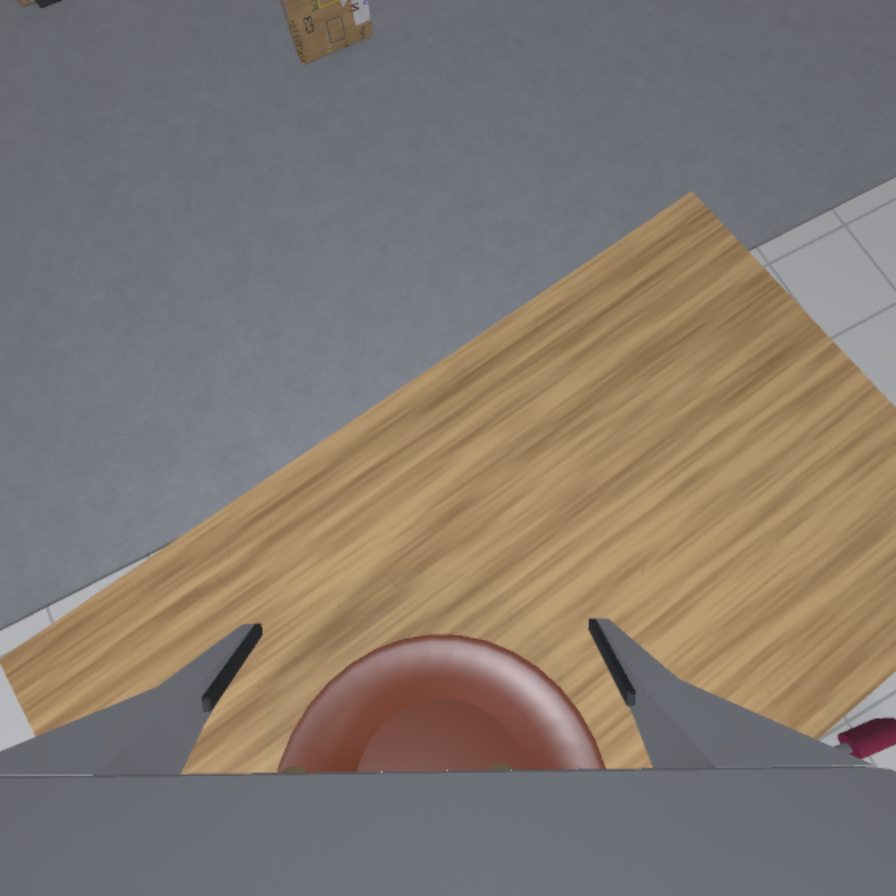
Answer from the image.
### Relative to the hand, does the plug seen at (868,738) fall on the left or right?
right

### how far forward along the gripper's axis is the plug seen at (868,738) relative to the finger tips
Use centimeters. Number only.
3.5

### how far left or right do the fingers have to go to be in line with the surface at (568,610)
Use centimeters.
6.5 right

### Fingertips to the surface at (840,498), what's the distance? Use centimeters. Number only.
22.2

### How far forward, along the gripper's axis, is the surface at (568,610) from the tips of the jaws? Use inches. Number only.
2.5

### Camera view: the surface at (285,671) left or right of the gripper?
left

